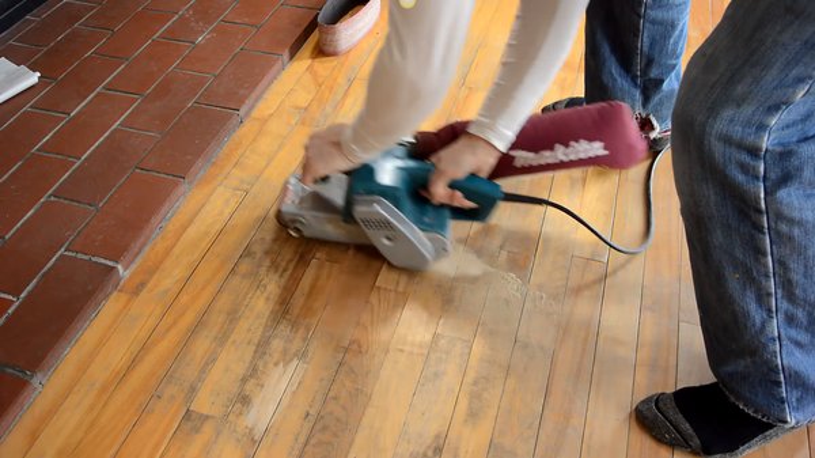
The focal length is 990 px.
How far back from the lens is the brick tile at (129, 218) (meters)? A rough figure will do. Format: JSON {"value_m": 1.6}
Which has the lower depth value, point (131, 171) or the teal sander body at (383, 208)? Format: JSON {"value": "teal sander body at (383, 208)"}
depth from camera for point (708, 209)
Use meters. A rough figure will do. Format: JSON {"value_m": 1.2}
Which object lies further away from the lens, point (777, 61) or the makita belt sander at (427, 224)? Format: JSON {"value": "makita belt sander at (427, 224)"}
